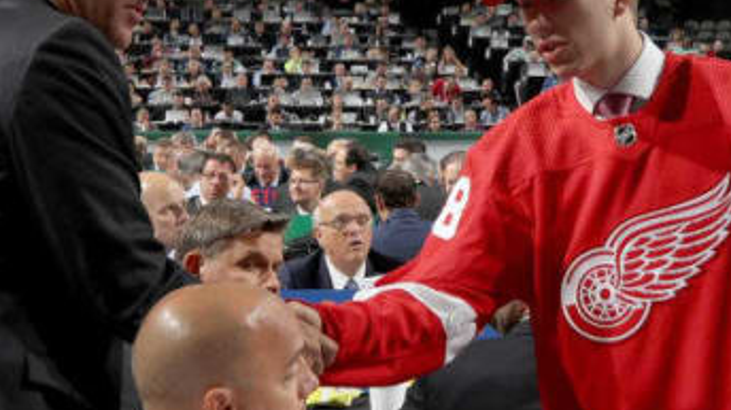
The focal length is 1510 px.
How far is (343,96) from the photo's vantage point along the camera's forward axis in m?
23.2

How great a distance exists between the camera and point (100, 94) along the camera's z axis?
2197 millimetres

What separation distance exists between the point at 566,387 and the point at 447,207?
0.40 metres

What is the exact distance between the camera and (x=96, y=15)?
2373 mm

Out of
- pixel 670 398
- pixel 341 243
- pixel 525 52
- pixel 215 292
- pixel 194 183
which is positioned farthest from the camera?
pixel 525 52

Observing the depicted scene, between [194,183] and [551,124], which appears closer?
[551,124]

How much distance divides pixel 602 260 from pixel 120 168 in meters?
0.86

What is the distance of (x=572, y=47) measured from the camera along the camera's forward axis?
268 centimetres

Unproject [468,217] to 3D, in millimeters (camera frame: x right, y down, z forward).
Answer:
(185, 23, 2698)

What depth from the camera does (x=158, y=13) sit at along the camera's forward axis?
2711 cm

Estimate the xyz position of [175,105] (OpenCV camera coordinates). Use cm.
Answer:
(-275, -145, 2207)

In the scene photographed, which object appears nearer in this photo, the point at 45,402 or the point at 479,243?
the point at 45,402

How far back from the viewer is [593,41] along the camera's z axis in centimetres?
267

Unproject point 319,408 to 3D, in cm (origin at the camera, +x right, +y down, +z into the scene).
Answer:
(-15, 66, 492)

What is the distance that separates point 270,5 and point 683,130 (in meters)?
25.4

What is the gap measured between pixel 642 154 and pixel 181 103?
65.0 feet

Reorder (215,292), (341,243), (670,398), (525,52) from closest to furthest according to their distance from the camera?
(215,292), (670,398), (341,243), (525,52)

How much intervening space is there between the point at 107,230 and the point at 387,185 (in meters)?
5.62

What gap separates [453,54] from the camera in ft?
88.3

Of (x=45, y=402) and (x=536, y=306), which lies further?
(x=536, y=306)

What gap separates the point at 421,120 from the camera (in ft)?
75.8

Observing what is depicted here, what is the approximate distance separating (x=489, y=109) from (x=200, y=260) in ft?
64.7

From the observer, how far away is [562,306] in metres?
2.64
